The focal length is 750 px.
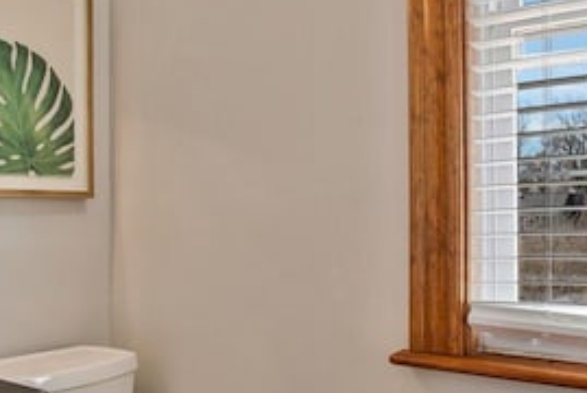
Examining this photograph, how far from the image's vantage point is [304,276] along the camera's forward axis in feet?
5.75

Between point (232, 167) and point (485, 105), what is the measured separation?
2.08 ft

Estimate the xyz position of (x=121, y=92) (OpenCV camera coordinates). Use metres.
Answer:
(-0.49, -0.29, 2.10)

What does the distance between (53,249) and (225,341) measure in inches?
20.7

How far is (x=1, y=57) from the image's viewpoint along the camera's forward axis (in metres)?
1.81

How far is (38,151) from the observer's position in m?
1.90

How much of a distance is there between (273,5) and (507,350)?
37.0 inches

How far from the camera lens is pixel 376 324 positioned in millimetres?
1651

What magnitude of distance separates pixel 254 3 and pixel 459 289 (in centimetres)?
84

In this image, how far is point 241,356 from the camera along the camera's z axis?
1855mm

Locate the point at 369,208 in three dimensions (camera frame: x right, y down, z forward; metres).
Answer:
(0.17, 0.03, 1.66)

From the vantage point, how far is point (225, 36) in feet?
6.15

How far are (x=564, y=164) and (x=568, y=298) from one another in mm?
259

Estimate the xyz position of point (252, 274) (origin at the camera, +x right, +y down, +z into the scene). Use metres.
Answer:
(-0.10, 0.19, 1.83)

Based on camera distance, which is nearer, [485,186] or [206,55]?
[485,186]

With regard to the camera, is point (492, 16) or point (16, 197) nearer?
point (492, 16)

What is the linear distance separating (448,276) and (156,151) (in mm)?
877

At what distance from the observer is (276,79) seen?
1.79m

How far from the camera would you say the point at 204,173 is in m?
1.91

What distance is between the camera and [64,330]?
1988 millimetres
